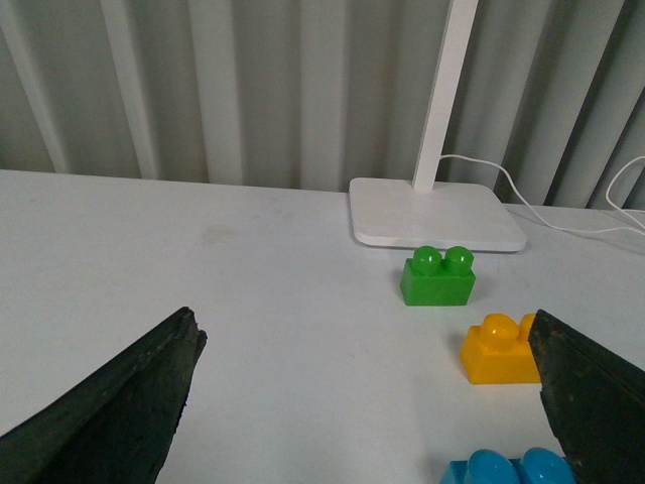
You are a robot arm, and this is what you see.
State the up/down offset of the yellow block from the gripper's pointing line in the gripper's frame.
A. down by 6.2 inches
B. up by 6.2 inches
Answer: A
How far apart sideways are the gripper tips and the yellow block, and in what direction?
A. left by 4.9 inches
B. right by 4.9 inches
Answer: B
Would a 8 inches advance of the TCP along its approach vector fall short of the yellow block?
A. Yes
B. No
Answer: B
